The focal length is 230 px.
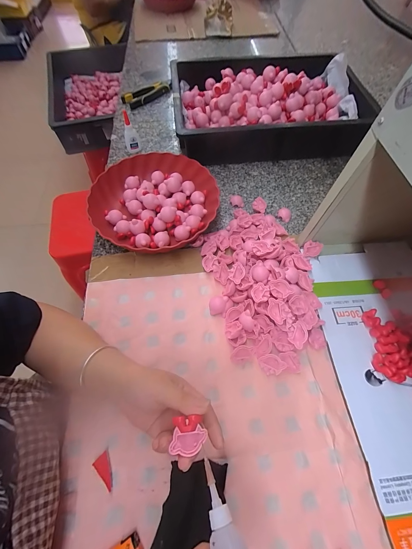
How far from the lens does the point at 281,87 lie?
498 mm

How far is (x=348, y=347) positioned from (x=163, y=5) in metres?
1.35

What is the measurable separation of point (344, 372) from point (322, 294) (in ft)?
0.39

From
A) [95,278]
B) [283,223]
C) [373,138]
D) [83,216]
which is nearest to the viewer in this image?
[373,138]

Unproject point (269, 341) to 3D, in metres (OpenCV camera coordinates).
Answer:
(0.094, 0.099, 0.342)

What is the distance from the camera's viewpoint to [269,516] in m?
0.27

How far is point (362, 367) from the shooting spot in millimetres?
334

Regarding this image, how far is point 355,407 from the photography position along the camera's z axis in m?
0.31

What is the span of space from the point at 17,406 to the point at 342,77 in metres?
0.86

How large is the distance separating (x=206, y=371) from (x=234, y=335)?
2.62 inches

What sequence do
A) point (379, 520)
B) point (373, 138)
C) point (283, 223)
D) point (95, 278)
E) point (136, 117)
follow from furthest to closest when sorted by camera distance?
point (136, 117), point (283, 223), point (95, 278), point (379, 520), point (373, 138)

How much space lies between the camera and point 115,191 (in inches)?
18.42

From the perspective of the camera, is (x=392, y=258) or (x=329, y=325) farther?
(x=392, y=258)

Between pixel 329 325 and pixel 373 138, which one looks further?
pixel 329 325

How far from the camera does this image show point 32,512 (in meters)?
0.22

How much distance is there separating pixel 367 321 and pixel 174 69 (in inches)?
25.83

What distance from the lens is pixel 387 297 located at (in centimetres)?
37.9

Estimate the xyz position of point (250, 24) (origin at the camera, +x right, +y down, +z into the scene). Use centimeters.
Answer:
(17.6, -97.7, 90.9)

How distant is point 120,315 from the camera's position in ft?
1.23

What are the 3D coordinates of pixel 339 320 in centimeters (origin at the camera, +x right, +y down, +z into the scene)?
(20.7, 7.2, 36.2)

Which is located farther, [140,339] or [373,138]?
[140,339]

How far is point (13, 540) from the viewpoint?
0.20 m

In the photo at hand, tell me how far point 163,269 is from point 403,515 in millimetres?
437
